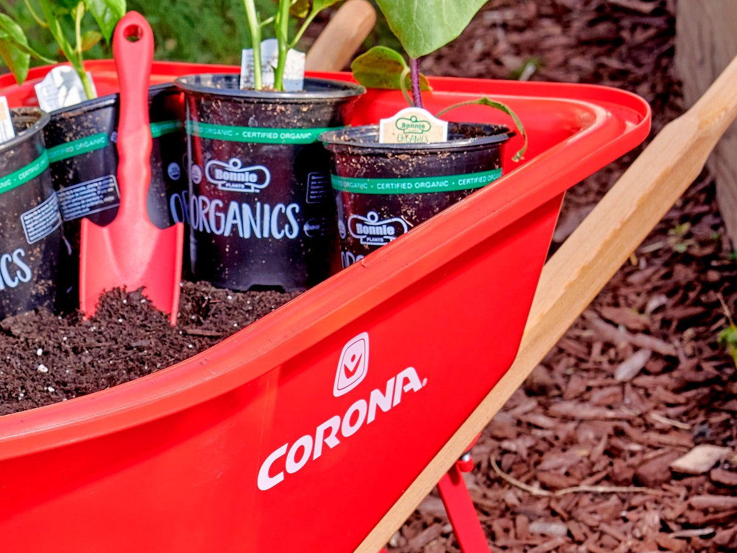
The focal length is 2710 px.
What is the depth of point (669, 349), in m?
2.138
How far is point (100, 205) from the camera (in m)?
1.602
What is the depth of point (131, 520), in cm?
132.0
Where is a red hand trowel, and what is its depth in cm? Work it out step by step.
Position in the image: (132, 225)
Opposite edges: (132, 290), (134, 15)
Size in pixels = sqrt((134 - 132)^2 + (290 - 15)^2) = 275 px
True size ≈ 16.1 cm
Distance from the camera = focal length * true size / size in pixels = 2710 * 16.1 / 275 = 158.7 cm
